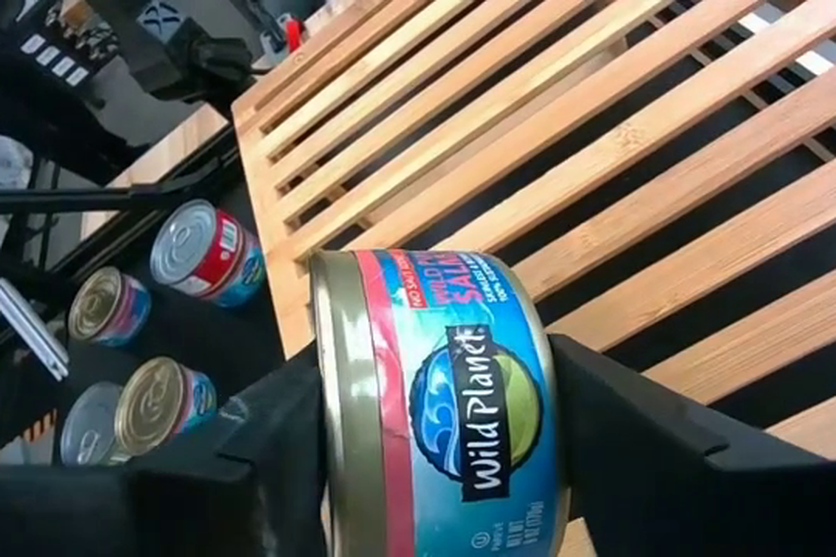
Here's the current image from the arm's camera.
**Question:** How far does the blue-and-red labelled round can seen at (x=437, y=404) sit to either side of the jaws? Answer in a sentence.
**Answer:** To be in line with the blue-and-red labelled round can seen at (x=437, y=404), the fingertips should slide 0.2 inches to the left.

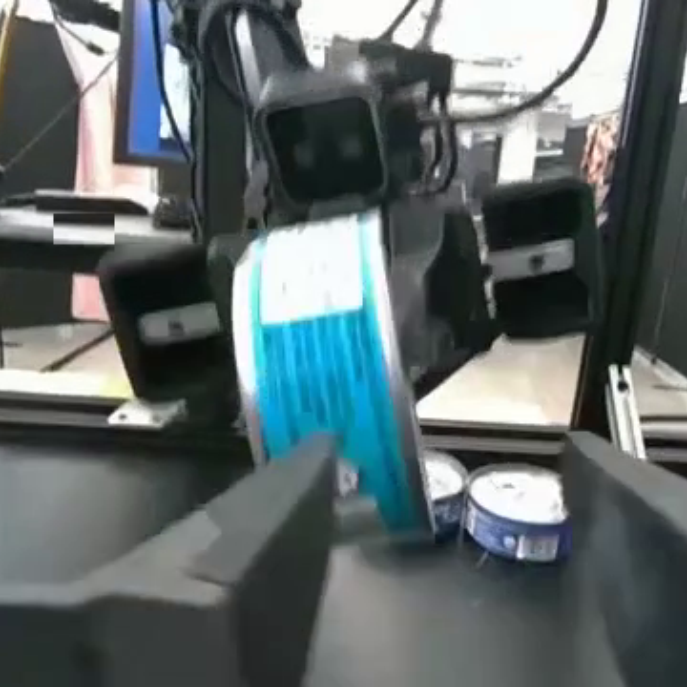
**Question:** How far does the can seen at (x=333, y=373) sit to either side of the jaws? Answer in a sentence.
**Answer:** To be in line with the can seen at (x=333, y=373), the fingertips should slide 0.9 inches to the left.

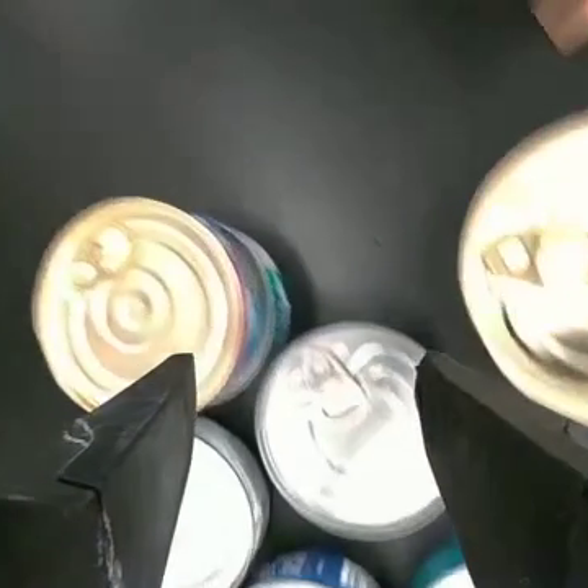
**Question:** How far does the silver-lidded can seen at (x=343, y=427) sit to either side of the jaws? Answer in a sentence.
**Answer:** To be in line with the silver-lidded can seen at (x=343, y=427), the fingertips should slide 0.8 inches to the right.

